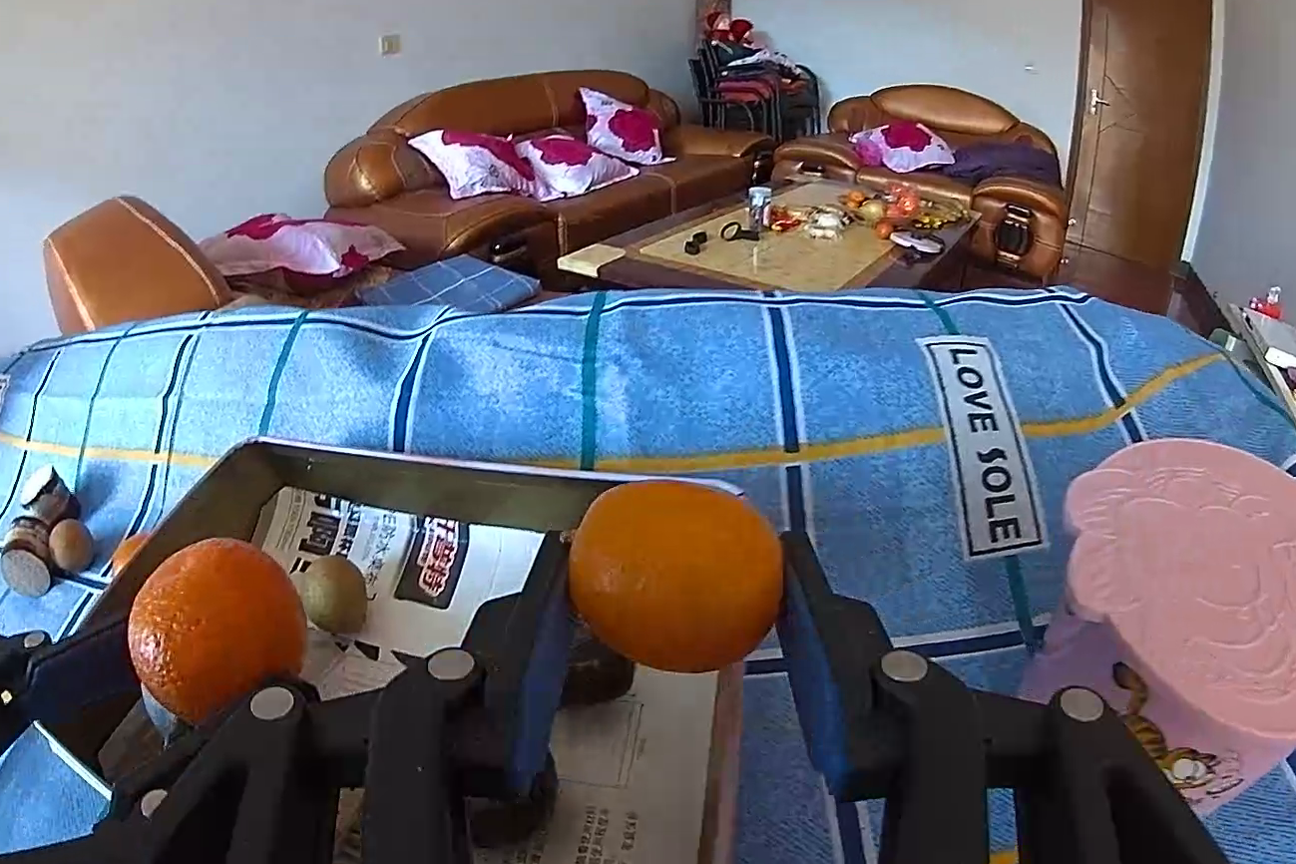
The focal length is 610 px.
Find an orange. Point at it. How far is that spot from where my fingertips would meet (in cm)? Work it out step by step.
Where the fingertips would meet: at (675, 557), depth ≈ 12.9 cm
Orange: at (676, 577), depth ≈ 9.7 cm
Forward = object depth - fingertip depth = 9.7 - 12.9 = -3.2 cm
Right of the fingertips ≈ 0.0 cm
Down from the fingertips ≈ -0.6 cm
Straight-line distance = sqrt(forward^2 + right^2 + down^2) = sqrt((-3.2)^2 + 0.0^2 + (-0.6)^2) = 3.3 cm
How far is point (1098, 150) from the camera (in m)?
2.923
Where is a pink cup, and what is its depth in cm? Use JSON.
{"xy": [1187, 541], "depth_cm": 10.4}
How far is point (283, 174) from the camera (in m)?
1.981
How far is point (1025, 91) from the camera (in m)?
3.004
